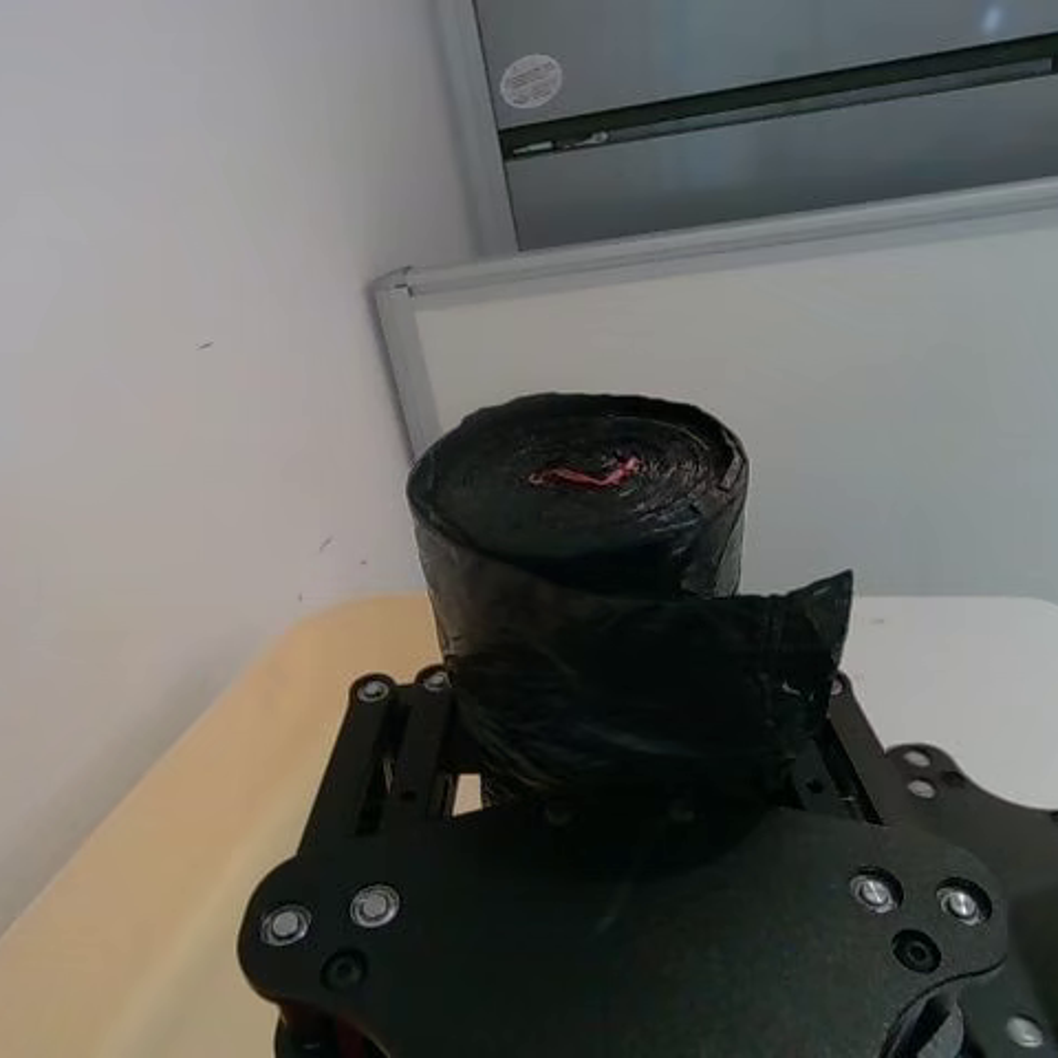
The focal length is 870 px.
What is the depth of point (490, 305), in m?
0.747
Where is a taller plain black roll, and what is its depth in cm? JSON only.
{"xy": [611, 666], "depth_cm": 11.3}
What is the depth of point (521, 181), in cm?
102.6
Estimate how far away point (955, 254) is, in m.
0.677
